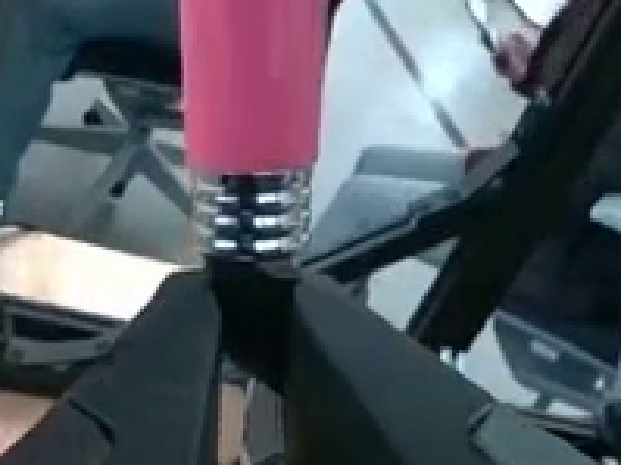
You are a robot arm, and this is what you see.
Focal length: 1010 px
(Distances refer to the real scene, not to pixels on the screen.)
Distance (the point at (32, 326), the point at (285, 282)): 626 millimeters.
closest between the point at (301, 95) and the point at (606, 191): The point at (301, 95).
the point at (145, 138) observed depth: 2535 millimeters.
closest to lens, the point at (273, 17) or the point at (32, 326): The point at (273, 17).
the point at (285, 282) depth: 102 millimeters.
the point at (82, 369) camera range: 673 millimeters.
